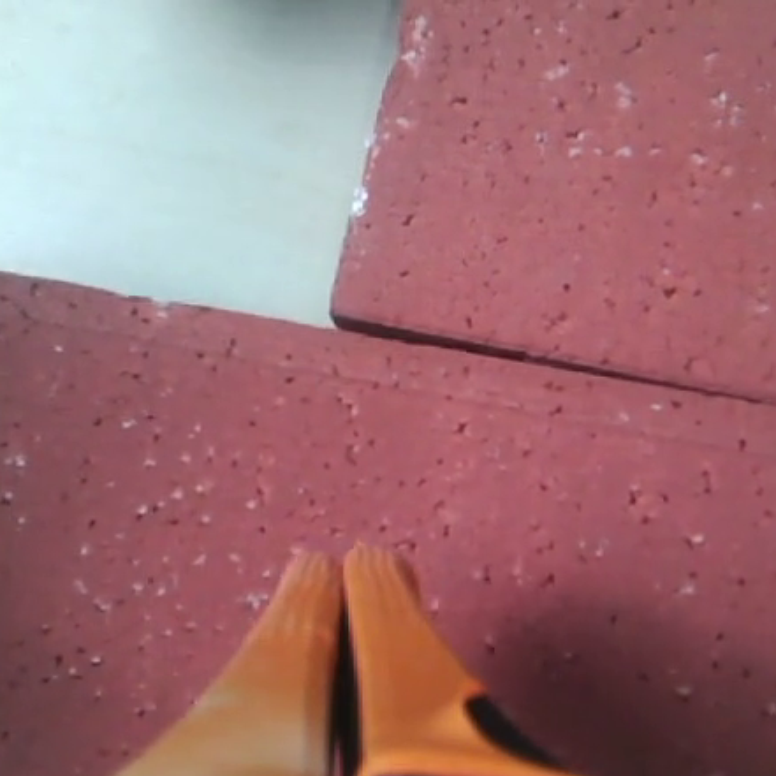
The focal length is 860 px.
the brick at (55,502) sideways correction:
left by 54 millimetres
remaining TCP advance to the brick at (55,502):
44 millimetres
